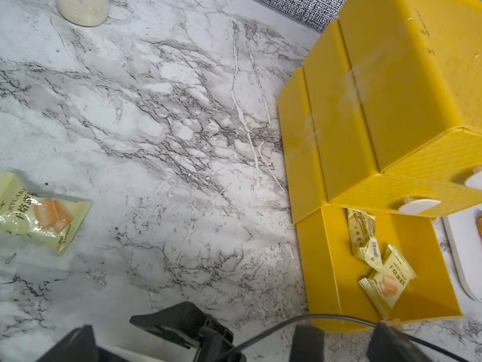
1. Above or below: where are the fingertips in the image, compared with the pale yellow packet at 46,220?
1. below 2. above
1
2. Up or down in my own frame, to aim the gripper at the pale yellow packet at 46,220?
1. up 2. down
2
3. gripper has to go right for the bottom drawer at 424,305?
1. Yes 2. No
1
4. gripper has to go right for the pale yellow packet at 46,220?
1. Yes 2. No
2
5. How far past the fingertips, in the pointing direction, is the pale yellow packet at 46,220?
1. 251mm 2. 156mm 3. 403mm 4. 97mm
2
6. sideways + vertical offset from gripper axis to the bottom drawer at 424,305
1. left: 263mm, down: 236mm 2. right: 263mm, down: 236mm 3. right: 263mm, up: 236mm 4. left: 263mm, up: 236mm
2
